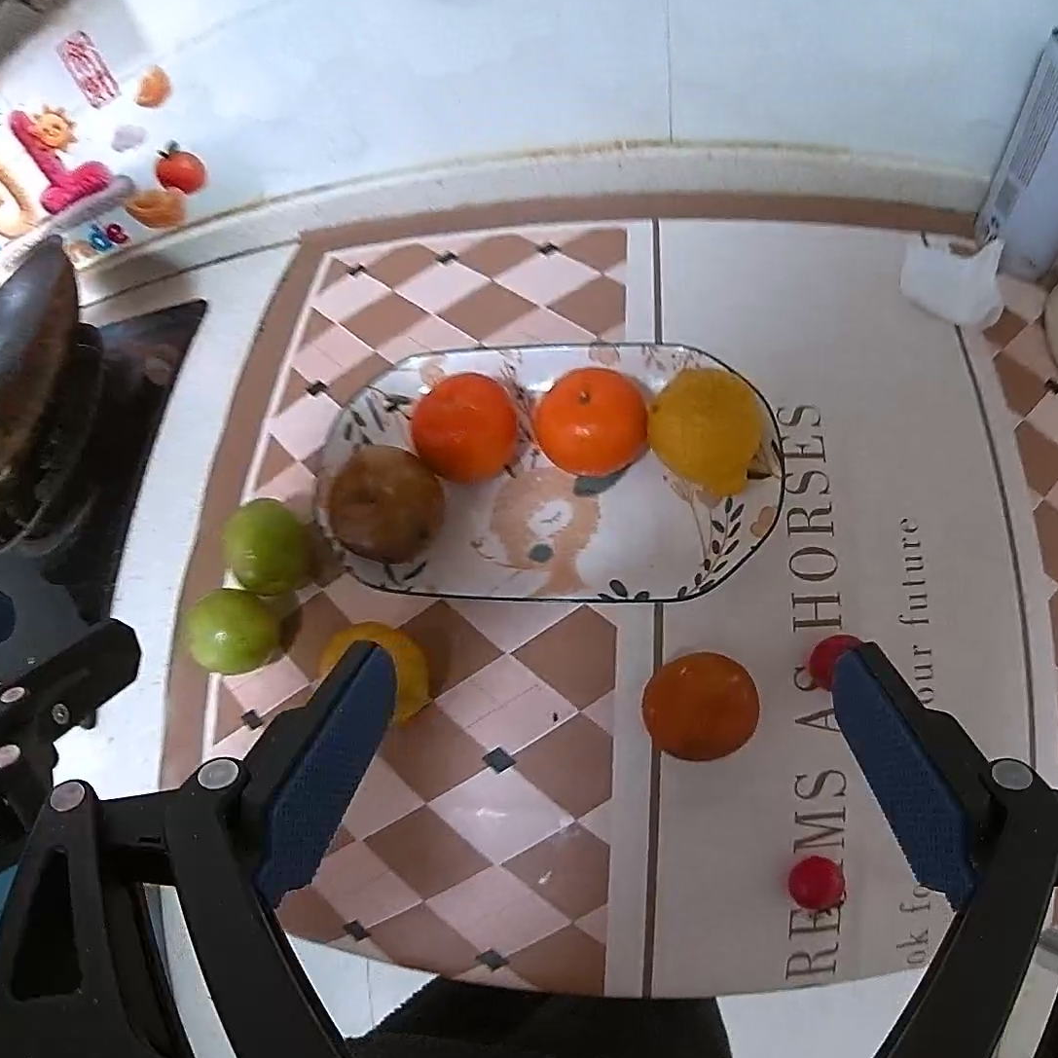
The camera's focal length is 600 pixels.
Q: If this photo were mirrored top-to-bottom, would the crumpled tissue appear on the left or right of the brown fruit at (385,502)?
[A] left
[B] right
A: [B]
Q: Starting at the crumpled tissue in the picture, which direction, left or right, leads horizontally to the brown fruit at (385,502)?
[A] left
[B] right
A: [A]
Q: If the image is revealed gradually from the bottom up, which of the brown fruit at (385,502) or the crumpled tissue appears last?
[A] the crumpled tissue
[B] the brown fruit
A: [A]
